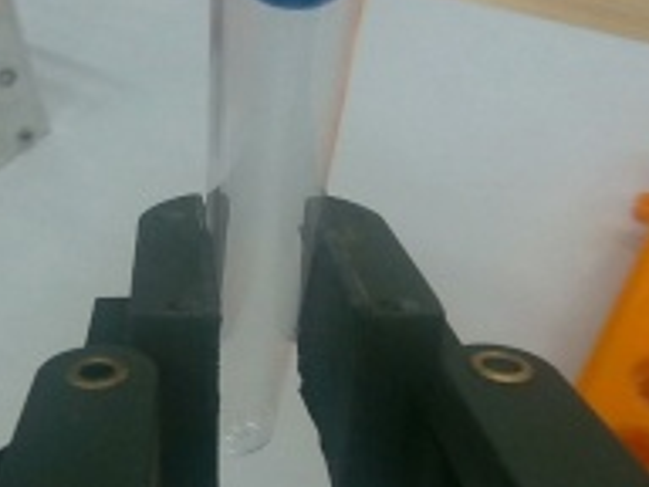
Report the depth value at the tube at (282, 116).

Somewhere near 6.4 cm.

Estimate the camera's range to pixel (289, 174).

It's 7.0 cm away.

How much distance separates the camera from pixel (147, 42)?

The depth is 38.4 cm.

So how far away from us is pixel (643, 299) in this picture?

19.9 cm or so.

